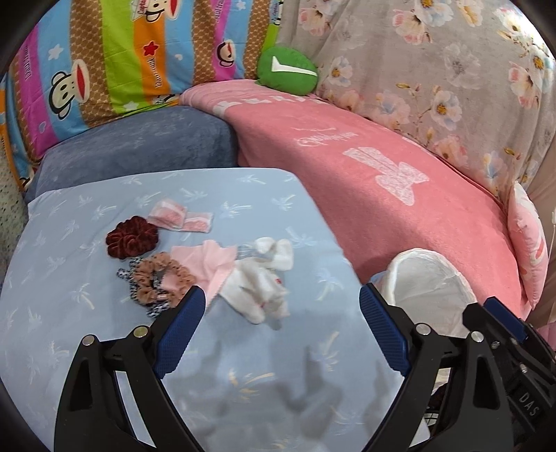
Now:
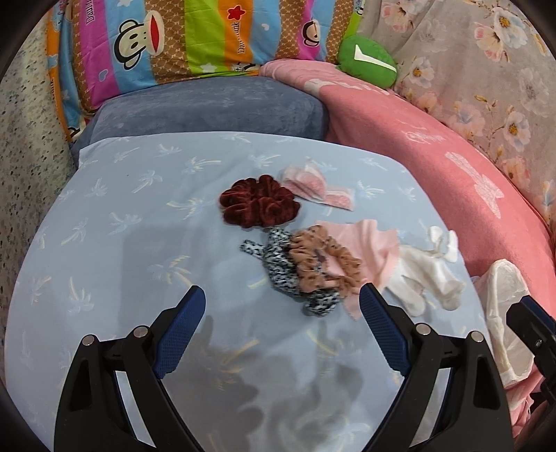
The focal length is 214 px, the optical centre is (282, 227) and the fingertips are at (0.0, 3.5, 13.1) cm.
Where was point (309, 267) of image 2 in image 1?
[144, 285]
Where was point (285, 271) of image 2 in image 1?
[136, 289]
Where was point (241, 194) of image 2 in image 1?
[116, 234]
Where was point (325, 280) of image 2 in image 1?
[158, 294]
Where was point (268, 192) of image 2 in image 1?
[136, 229]
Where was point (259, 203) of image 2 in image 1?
[123, 240]
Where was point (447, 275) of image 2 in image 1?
[270, 284]
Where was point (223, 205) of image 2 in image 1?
[107, 244]
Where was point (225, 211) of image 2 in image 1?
[107, 248]
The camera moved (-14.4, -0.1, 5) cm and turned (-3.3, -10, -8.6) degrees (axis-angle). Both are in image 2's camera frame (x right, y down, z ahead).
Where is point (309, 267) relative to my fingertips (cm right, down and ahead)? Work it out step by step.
In image 1: (144, 285)
Lens distortion: too large to triangulate
Depth ≈ 17.1 cm
Right of the camera = (x - centre x) · depth / focal length = (309 - 282) · 17.1 / 214 = 2.2 cm
Down from the camera = (y - centre y) · depth / focal length = (267 - 227) · 17.1 / 214 = 3.2 cm
From the fingertips = (right, down, depth) - fingertips = (2.2, 3.2, 17.1) - (0.0, 3.5, 13.1) = (2.2, -0.3, 4.0) cm
Would closing now pinch that exact spot? no
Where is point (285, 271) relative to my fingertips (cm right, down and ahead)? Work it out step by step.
In image 1: (136, 289)
Lens distortion: too large to triangulate
Depth ≈ 18.2 cm
Right of the camera = (x - centre x) · depth / focal length = (285 - 282) · 18.2 / 214 = 0.3 cm
Down from the camera = (y - centre y) · depth / focal length = (271 - 227) · 18.2 / 214 = 3.7 cm
From the fingertips = (right, down, depth) - fingertips = (0.3, 3.7, 18.2) - (0.0, 3.5, 13.1) = (0.3, 0.2, 5.1) cm
Would closing now pinch that exact spot? no
